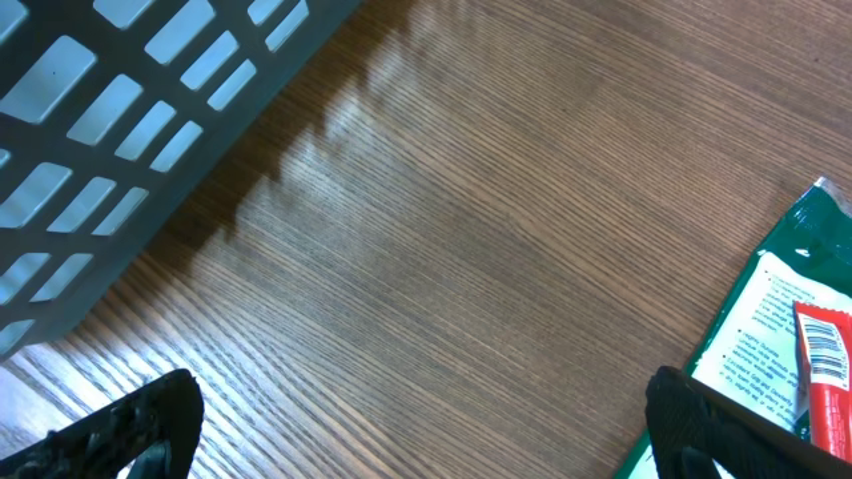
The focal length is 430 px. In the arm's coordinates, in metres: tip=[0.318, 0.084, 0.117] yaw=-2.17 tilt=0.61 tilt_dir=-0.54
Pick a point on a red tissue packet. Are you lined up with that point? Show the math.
Red tissue packet: pixel (823, 325)
Where the gripper would land, going straight down: (435, 344)
Gap right in the image ≈ 0.182 m
Gap up in the image ≈ 0.012 m
Image right, in the arm's axes = (cos(yaw), sin(yaw)) = (cos(-2.17), sin(-2.17)) = (-0.564, -0.826)
Image up, in the arm's axes = (-sin(yaw), cos(yaw)) = (0.826, -0.564)
Move = gap right × image right + gap up × image up = 0.182 × (-0.564, -0.826) + 0.012 × (0.826, -0.564) = (-0.093, -0.157) m
Goal = tip + move = (0.318, 0.084) + (-0.093, -0.157) = (0.225, -0.073) m
Distance to move = √((-0.093)² + (-0.157)²) = 0.182 m
Lined up (within 0.02 m)? 0.182 ≥ 0.02, so no
